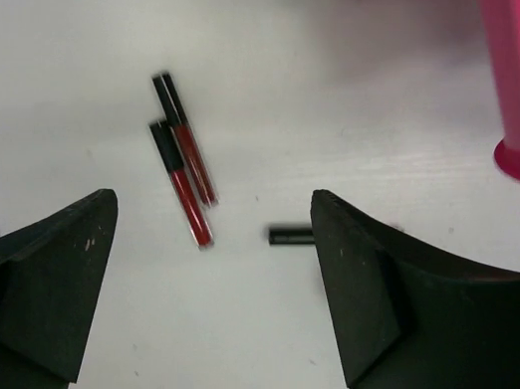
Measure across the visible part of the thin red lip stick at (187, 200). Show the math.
Physical size ≈ 10.2 cm
Endpoints: (157, 121), (206, 247)
Size in the image = √((206 − 157)² + (247 − 121)²) = 135 px
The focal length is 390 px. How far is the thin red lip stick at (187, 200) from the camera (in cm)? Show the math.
Distance = focal length × physical size / size in the image = 390 × 10.2 / 135 = 29.5 cm
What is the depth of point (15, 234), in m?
0.10
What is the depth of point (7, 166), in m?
0.29
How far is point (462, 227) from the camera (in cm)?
29.9
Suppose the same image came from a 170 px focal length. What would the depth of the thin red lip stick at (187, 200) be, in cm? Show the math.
Distance = focal length × physical size / size in the image = 170 × 10.2 / 135 = 12.8 cm
